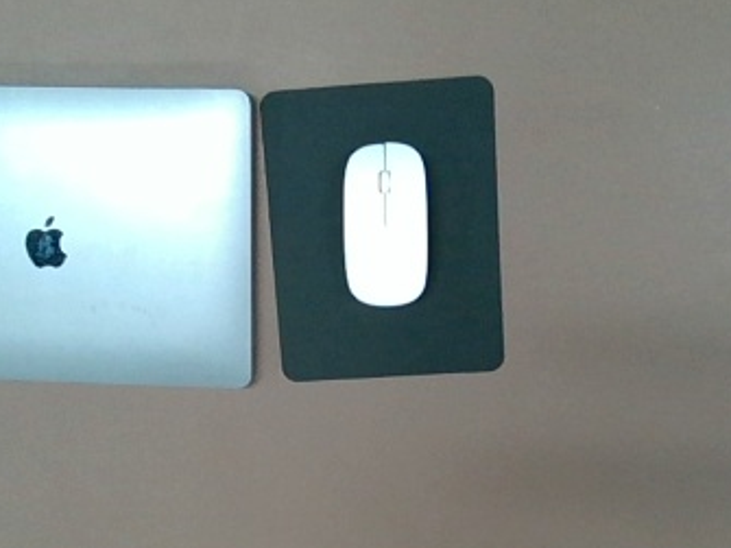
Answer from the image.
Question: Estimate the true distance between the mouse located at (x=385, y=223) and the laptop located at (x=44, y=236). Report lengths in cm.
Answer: approx 25 cm

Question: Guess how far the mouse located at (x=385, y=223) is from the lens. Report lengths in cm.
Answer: It's about 59 cm away.

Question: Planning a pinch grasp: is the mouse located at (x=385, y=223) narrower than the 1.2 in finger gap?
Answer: nope

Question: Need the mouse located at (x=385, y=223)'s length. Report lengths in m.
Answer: 0.11 m end to end.

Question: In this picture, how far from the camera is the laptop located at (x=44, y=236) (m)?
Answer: Somewhere near 0.62 m.

